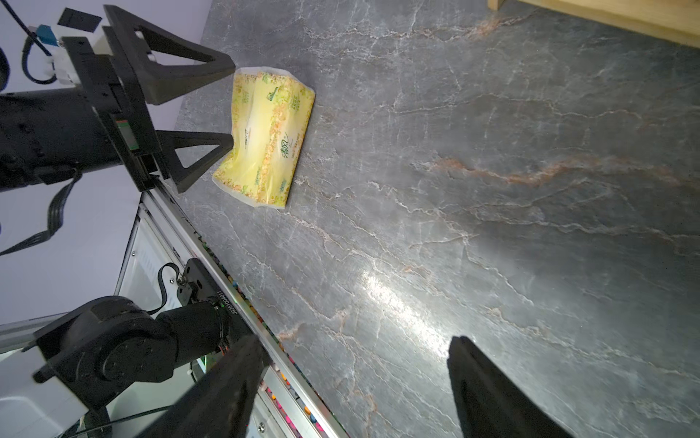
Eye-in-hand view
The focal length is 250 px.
(1) How wide is the yellow-green tissue pack, so I know how far to open the claw? Give it in centimeters. Digits only.
Solution: 8.0
